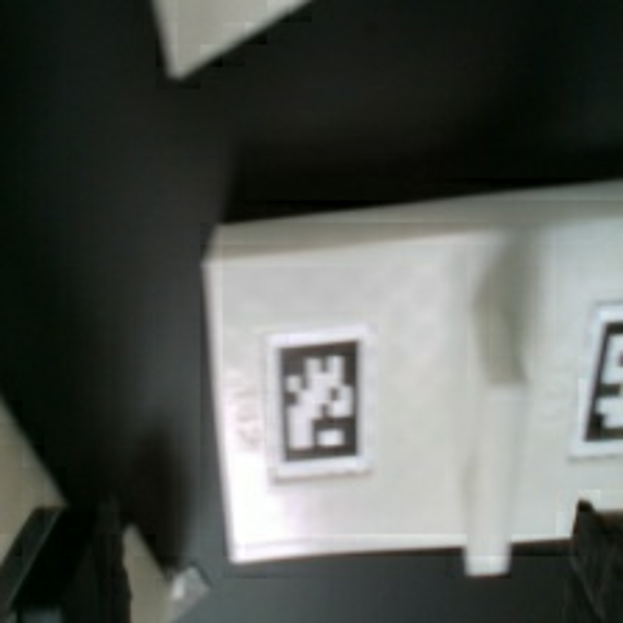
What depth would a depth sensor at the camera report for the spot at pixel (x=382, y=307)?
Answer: 108 mm
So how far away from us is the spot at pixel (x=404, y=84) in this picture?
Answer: 98 mm
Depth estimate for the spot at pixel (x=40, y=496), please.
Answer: 131 mm
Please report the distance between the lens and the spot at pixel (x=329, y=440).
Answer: 118 mm
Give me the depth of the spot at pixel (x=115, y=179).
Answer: 104 mm
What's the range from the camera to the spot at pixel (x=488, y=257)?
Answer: 104 mm
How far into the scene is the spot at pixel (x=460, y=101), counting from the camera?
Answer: 99 mm
